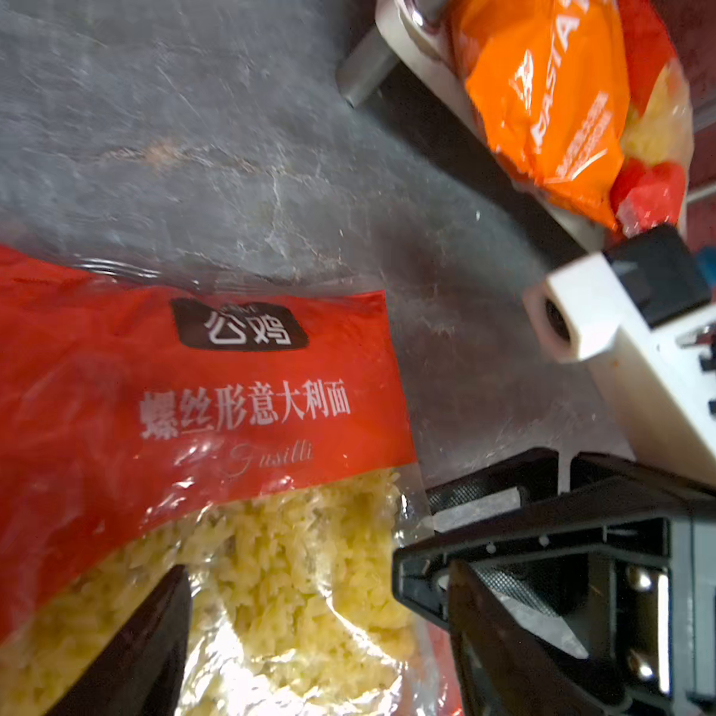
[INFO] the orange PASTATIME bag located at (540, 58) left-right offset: 0.119 meters to the right
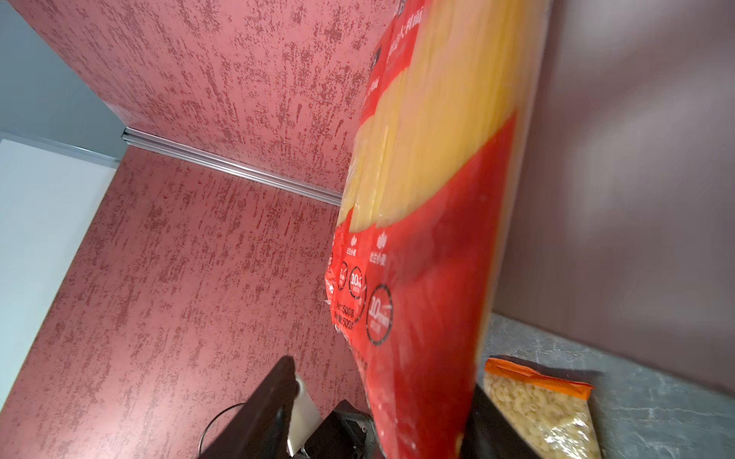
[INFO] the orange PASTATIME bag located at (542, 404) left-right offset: 0.260 meters to the right
